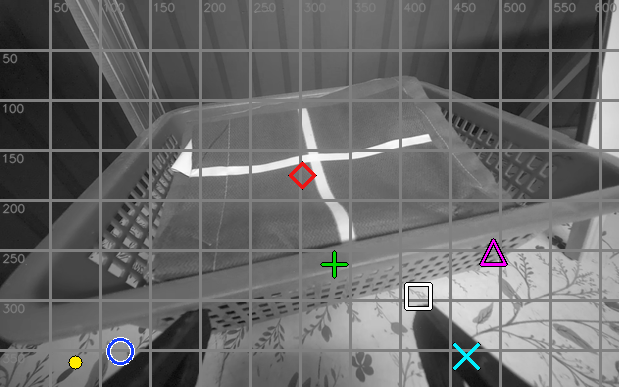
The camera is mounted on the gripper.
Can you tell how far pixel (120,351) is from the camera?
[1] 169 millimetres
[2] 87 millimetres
1

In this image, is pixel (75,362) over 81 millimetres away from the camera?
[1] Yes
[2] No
1

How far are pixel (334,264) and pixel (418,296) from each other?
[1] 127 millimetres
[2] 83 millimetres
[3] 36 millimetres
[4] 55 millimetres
1

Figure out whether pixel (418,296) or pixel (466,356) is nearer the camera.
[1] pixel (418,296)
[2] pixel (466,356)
2

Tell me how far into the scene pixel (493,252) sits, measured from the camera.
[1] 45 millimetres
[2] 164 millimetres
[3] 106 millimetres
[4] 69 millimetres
2

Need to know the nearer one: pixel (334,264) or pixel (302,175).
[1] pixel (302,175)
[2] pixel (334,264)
2

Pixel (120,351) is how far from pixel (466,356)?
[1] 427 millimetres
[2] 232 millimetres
2

